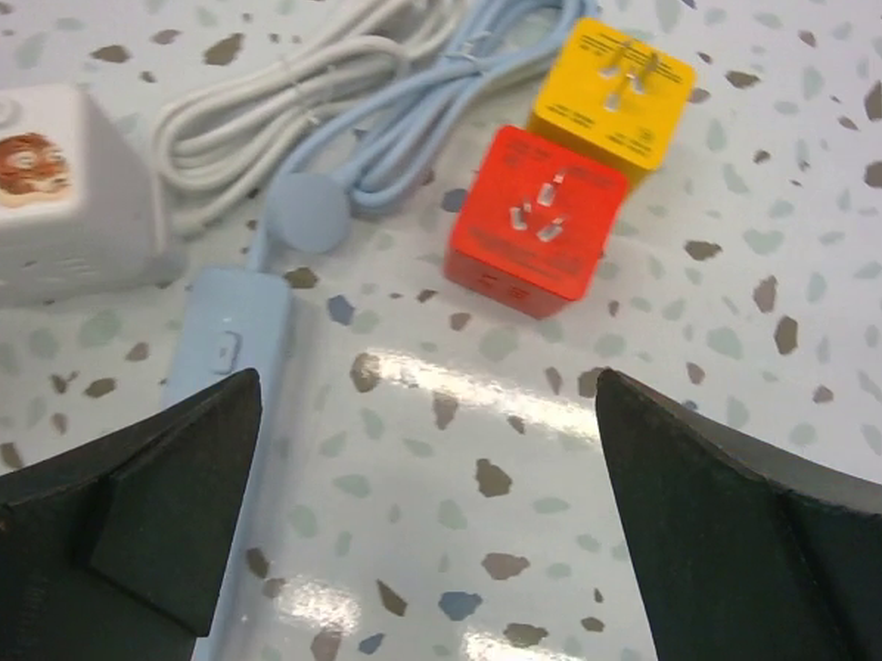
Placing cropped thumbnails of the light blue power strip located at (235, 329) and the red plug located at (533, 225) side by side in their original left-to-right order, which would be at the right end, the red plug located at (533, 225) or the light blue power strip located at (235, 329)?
The red plug

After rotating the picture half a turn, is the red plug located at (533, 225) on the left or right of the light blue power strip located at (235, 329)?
Left

